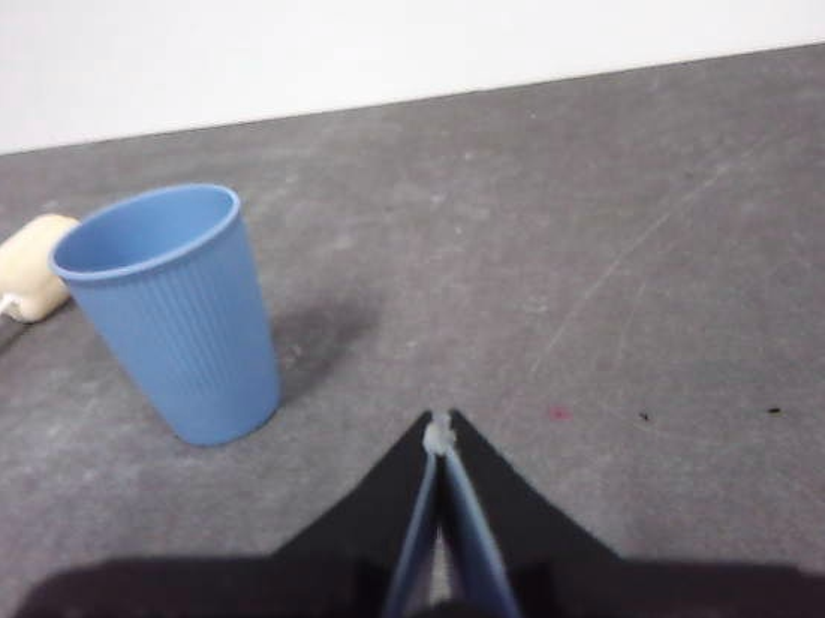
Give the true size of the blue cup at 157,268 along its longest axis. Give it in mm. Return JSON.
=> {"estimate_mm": 120}
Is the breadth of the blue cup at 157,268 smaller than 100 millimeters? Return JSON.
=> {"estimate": true}
